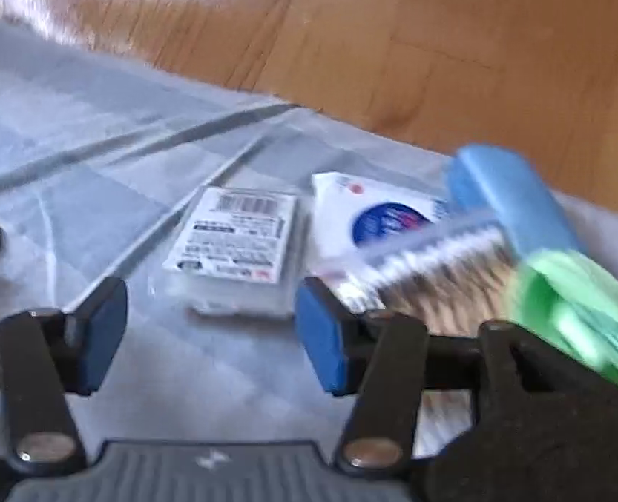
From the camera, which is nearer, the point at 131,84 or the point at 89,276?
the point at 89,276

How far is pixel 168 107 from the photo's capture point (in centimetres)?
40.8

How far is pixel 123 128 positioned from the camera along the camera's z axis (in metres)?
0.37

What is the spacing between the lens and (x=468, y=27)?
380mm

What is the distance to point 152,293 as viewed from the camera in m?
0.24

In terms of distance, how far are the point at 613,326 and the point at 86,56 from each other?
48.9 centimetres

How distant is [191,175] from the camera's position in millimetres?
332

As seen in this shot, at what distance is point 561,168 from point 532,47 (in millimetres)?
93

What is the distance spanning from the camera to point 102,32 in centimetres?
47.3

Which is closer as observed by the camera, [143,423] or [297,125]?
[143,423]

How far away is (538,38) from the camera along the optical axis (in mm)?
364

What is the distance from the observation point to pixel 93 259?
10.12 inches

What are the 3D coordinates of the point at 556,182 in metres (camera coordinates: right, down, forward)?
(0.194, -0.045, 0.402)

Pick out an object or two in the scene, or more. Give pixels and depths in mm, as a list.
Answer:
- white printed label (239, 251): 249 mm

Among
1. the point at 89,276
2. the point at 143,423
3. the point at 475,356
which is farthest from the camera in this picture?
the point at 89,276

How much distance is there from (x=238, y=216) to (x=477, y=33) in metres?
0.24

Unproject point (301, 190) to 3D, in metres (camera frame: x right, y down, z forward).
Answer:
(-0.004, -0.037, 0.337)

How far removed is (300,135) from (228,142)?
0.181 ft
